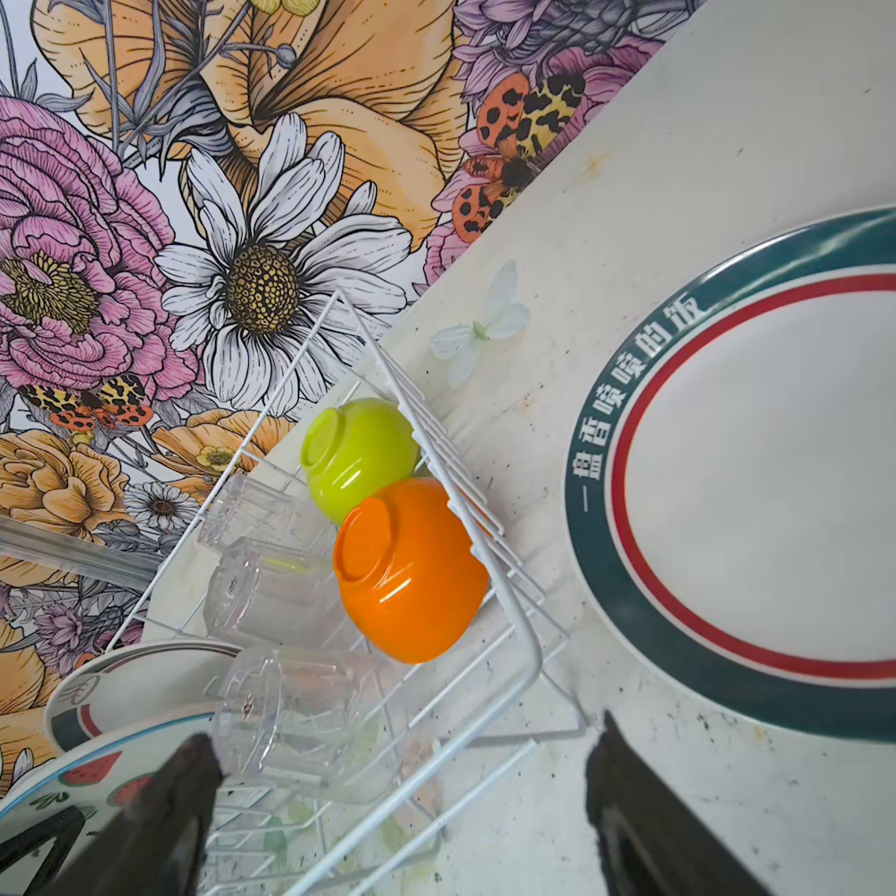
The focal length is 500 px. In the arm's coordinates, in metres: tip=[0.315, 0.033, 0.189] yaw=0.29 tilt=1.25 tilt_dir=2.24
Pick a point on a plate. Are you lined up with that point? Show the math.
Plate: pixel (850, 468)
Spot straight below the gripper: (742, 800)
Error right in the picture ≈ 0.080 m
Error up in the picture ≈ 0.101 m
Picture right, in the arm's axes = (cos(yaw), sin(yaw)) = (cos(0.29), sin(0.29)) = (0.958, 0.286)
Picture up, in the arm's axes = (-sin(yaw), cos(yaw)) = (-0.286, 0.958)
Move = error right * picture right + error up * picture up = 0.080 * (0.958, 0.286) + 0.101 * (-0.286, 0.958) = (0.048, 0.120) m
Target = tip + move = (0.315, 0.033) + (0.048, 0.120) = (0.363, 0.153) m
Distance to move = sqrt(0.048^2 + 0.120^2) = 0.129 m
Lined up (within 0.02 m)? 0.129 >= 0.02, so no
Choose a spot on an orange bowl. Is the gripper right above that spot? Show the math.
Orange bowl: pixel (412, 576)
Spot straight below the gripper: (742, 800)
Error right in the picture ≈ -0.108 m
Error up in the picture ≈ 0.103 m
Picture right, in the arm's axes = (cos(yaw), sin(yaw)) = (cos(0.29), sin(0.29)) = (0.958, 0.286)
Picture up, in the arm's axes = (-sin(yaw), cos(yaw)) = (-0.286, 0.958)
Move = error right * picture right + error up * picture up = -0.108 * (0.958, 0.286) + 0.103 * (-0.286, 0.958) = (-0.133, 0.068) m
Target = tip + move = (0.315, 0.033) + (-0.133, 0.068) = (0.182, 0.101) m
Distance to move = sqrt((-0.133)^2 + 0.068^2) = 0.149 m
Lined up (within 0.02 m)? 0.149 >= 0.02, so no
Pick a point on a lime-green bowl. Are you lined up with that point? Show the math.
Lime-green bowl: pixel (358, 449)
Spot straight below the gripper: (742, 800)
Error right in the picture ≈ -0.160 m
Error up in the picture ≈ 0.214 m
Picture right, in the arm's axes = (cos(yaw), sin(yaw)) = (cos(0.29), sin(0.29)) = (0.958, 0.286)
Picture up, in the arm's axes = (-sin(yaw), cos(yaw)) = (-0.286, 0.958)
Move = error right * picture right + error up * picture up = -0.160 * (0.958, 0.286) + 0.214 * (-0.286, 0.958) = (-0.214, 0.159) m
Target = tip + move = (0.315, 0.033) + (-0.214, 0.159) = (0.101, 0.192) m
Distance to move = sqrt((-0.214)^2 + 0.159^2) = 0.267 m
Lined up (within 0.02 m)? 0.267 >= 0.02, so no
